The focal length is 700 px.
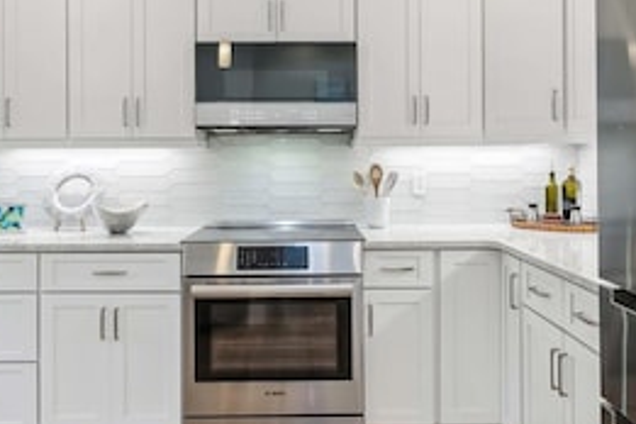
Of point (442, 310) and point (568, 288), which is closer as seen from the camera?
point (568, 288)

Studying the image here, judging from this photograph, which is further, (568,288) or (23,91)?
(23,91)

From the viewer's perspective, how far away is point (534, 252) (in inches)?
102

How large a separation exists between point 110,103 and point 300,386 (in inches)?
62.4

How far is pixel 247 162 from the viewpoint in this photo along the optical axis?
3.67 metres

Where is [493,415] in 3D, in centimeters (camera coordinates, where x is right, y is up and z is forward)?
(76, -87, 311)

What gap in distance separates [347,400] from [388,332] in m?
0.34

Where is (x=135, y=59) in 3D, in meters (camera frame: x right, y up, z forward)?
(-0.88, 0.74, 3.32)

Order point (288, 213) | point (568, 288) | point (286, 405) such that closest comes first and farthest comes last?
point (568, 288) → point (286, 405) → point (288, 213)

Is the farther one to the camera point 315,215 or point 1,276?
point 315,215

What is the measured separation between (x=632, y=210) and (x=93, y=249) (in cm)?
233

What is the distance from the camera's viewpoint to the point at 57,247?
10.1ft

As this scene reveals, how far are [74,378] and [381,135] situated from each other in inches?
69.5

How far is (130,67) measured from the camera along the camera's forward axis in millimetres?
3325

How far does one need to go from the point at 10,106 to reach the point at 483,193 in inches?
94.4

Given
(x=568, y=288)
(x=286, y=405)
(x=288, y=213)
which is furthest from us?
(x=288, y=213)

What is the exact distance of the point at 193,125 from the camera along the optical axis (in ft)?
11.0

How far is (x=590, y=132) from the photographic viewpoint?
2926 mm

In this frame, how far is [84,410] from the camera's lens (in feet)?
10.2

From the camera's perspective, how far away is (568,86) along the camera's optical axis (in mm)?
3041

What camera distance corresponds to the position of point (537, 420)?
8.50 ft

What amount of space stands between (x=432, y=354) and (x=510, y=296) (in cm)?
44

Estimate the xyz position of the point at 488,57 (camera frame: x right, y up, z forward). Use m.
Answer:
(0.82, 0.75, 3.32)
